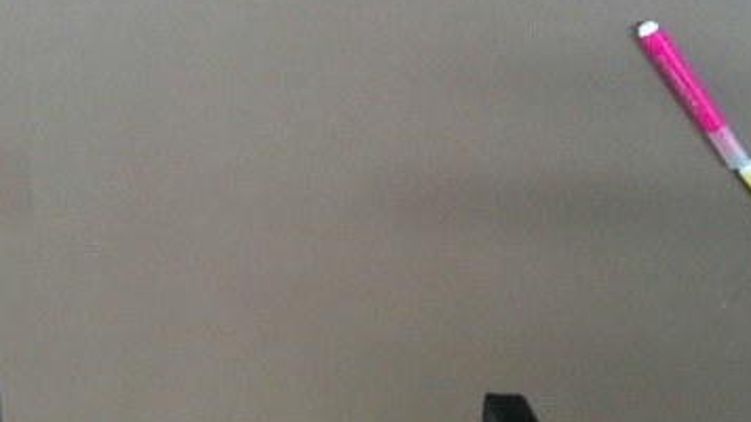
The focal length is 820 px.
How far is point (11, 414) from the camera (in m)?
0.691
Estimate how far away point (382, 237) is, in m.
0.638
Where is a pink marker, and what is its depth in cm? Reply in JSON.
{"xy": [655, 39], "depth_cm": 58.7}
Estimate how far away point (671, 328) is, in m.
0.644
